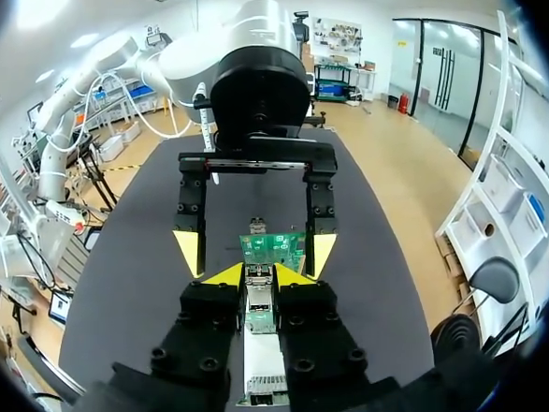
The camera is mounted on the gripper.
If I'm looking through this camera, how far away is pixel (407, 164)?
A: 18.2 cm B: 39.4 cm C: 183.8 cm D: 85.1 cm
C
Depth check: which is nearer the camera, pixel (255, 117) or pixel (225, 160)?
A: pixel (225, 160) B: pixel (255, 117)
B
Determine whether pixel (218, 286) or pixel (273, 350) is closer to the camera.
A: pixel (218, 286) B: pixel (273, 350)
A
